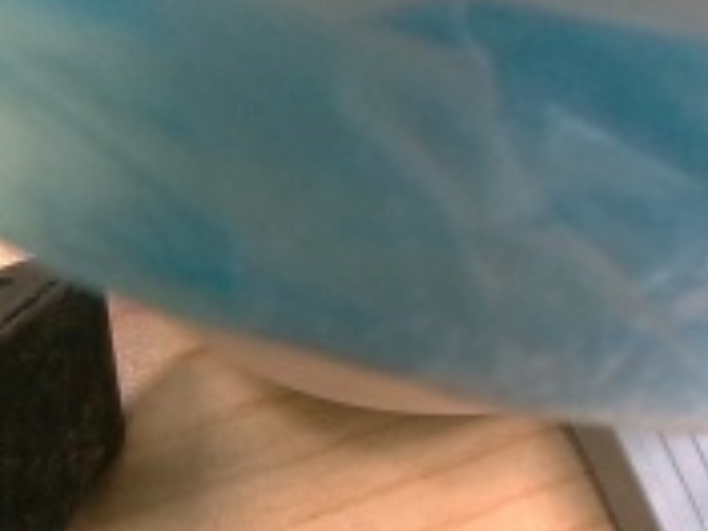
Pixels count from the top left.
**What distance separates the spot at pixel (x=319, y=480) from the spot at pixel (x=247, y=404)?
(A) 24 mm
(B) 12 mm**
B

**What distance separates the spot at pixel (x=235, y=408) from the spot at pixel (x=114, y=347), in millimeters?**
15 mm

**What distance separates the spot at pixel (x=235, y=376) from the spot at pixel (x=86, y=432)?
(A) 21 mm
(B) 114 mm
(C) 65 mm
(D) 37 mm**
A

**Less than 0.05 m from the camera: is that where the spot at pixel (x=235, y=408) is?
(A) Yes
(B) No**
B

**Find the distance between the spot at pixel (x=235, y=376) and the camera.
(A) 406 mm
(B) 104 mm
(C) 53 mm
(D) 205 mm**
B

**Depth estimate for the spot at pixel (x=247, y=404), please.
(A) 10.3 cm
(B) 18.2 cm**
A

